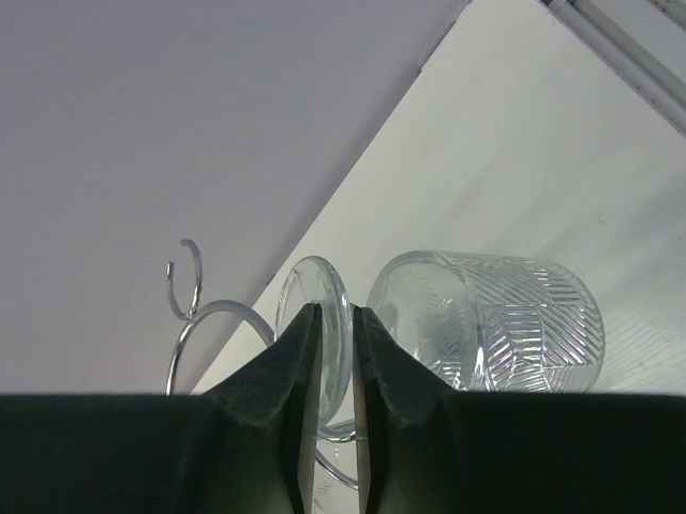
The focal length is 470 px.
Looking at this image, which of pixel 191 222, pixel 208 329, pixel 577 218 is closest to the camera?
pixel 577 218

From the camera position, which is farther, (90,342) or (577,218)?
(90,342)

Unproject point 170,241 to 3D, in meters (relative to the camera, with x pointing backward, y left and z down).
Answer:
(-0.496, 0.183, -0.017)

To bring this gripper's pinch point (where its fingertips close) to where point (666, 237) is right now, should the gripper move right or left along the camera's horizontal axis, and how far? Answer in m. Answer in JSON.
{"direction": "right", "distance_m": 0.200}

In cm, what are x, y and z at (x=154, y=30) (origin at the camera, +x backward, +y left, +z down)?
(-30.9, 12.6, -15.1)

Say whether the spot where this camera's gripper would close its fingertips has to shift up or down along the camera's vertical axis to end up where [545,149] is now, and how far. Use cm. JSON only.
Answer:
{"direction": "up", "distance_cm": 9.7}

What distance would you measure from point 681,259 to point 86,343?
62.3 cm

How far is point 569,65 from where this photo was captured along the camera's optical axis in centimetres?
32.4

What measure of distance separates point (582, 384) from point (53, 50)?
40.1 cm

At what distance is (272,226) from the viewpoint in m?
0.55

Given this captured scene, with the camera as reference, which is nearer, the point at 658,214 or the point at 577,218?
the point at 658,214

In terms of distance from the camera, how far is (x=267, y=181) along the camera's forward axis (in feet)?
1.58

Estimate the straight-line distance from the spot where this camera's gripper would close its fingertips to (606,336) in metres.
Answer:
0.24

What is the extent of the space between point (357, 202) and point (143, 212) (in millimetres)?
213

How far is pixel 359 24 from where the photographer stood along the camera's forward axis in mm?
372

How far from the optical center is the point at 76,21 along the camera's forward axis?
0.931 feet

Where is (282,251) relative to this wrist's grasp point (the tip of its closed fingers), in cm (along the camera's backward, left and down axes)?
(-44.8, 7.5, -2.6)

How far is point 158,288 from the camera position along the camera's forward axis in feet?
1.82

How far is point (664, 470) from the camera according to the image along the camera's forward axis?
0.03 m

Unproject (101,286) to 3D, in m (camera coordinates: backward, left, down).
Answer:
(-0.507, 0.264, 0.032)

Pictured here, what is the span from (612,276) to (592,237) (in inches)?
1.17

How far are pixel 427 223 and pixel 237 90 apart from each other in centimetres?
19.9

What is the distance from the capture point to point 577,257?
0.32 metres

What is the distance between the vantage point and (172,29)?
312 millimetres

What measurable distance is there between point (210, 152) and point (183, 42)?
0.362 feet

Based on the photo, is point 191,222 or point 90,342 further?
point 90,342

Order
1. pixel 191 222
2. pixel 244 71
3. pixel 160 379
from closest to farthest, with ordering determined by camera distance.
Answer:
pixel 244 71, pixel 191 222, pixel 160 379
